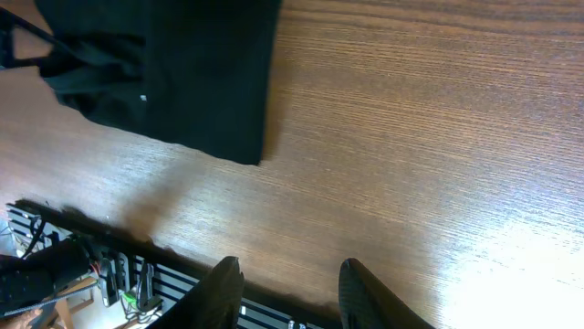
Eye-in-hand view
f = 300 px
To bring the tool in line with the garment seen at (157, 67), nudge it left.
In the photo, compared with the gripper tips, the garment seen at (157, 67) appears higher.
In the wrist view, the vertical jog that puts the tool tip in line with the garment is 3 cm up.
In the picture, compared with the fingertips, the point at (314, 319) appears lower.
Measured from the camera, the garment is 34 cm away.
